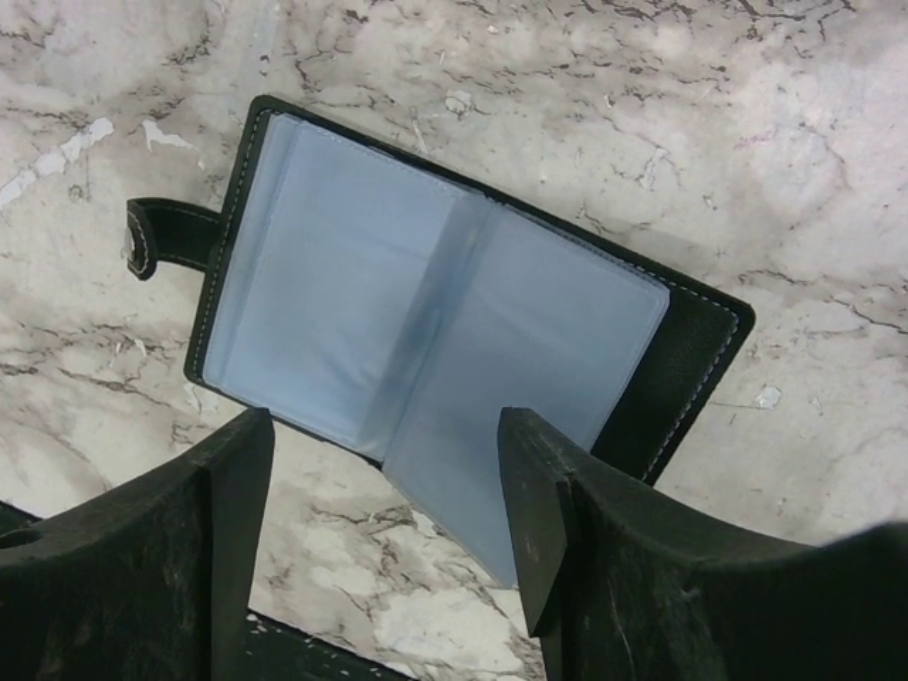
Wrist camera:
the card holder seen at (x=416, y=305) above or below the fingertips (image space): above
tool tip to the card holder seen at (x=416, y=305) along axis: 0.050 metres
